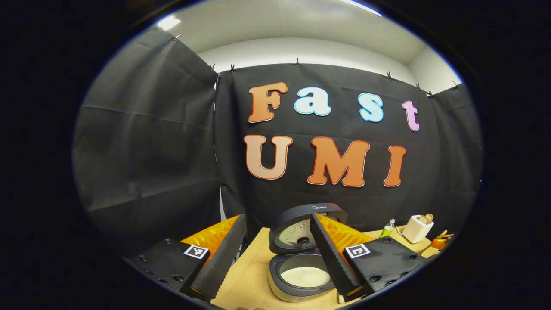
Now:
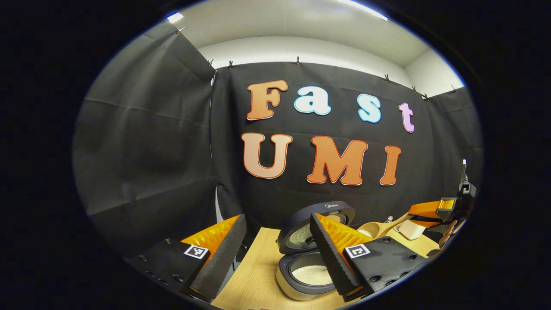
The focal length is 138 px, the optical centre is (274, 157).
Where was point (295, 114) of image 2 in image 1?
[295, 116]
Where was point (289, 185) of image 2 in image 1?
[290, 186]
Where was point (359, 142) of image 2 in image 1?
[360, 143]
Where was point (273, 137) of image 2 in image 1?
[273, 139]
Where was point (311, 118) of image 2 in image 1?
[311, 119]
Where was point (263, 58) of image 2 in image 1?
[264, 61]
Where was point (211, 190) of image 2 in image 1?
[215, 190]
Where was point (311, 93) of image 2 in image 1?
[310, 94]
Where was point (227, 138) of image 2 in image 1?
[231, 140]
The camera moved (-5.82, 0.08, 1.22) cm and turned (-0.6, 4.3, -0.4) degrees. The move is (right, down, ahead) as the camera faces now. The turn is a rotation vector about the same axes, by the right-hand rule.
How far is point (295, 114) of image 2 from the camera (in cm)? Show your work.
Match in image 1: (295, 116)
Lens distortion: too large to triangulate
Estimated depth: about 81.3 cm
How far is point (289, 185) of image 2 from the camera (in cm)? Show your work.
Match in image 1: (290, 186)
Lens distortion: small
Corrected for the turn = (290, 186) rotated by (0.6, -4.3, 0.4) degrees = (279, 184)
Disparity in x = 279 - 289 = -10 px
Pixels from centre = 279 - 274 = 5 px
Depth = (focal length * move right - pixels from centre * move ahead) / disparity = (138 * (-5.82) - 5 * 1.22) / (-10) = (-803.16 - 6.1) / (-10) = -809.26 / (-10) = 80.9 cm
